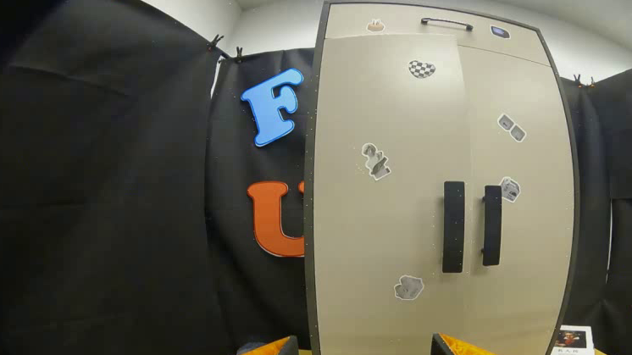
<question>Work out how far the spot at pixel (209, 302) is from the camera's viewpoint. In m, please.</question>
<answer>around 0.839 m</answer>
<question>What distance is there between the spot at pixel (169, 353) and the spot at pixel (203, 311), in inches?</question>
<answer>around 9.2 in</answer>
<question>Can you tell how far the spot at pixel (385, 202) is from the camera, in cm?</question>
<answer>around 39.0 cm</answer>
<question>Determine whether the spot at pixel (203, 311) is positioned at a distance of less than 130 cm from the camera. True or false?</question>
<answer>true</answer>
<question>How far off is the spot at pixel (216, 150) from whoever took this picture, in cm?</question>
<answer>around 101.2 cm</answer>
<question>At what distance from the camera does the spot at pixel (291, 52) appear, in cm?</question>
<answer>around 107.0 cm</answer>
